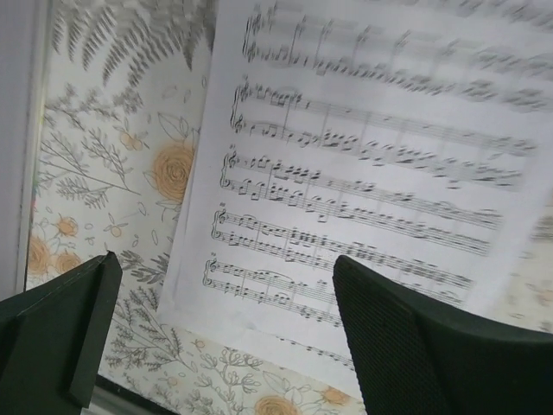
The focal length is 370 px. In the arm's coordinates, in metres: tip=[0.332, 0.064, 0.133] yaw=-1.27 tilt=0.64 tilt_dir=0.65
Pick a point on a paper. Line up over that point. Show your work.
Paper: pixel (396, 123)
Where the gripper would land: (267, 193)
Gap right in the image ≈ 0.076 m
Gap up in the image ≈ 0.050 m
Image right, in the arm's axes = (cos(yaw), sin(yaw)) = (cos(-1.27), sin(-1.27)) = (0.296, -0.955)
Image up, in the arm's axes = (-sin(yaw), cos(yaw)) = (0.955, 0.296)
Move = gap right * image right + gap up * image up = 0.076 * (0.296, -0.955) + 0.050 * (0.955, 0.296) = (0.070, -0.058) m
Target = tip + move = (0.332, 0.064) + (0.070, -0.058) = (0.402, 0.006) m
Distance to move = sqrt(0.070^2 + (-0.058)^2) = 0.091 m
Lined up to begin with (within 0.02 m)? 0.091 >= 0.02, so no
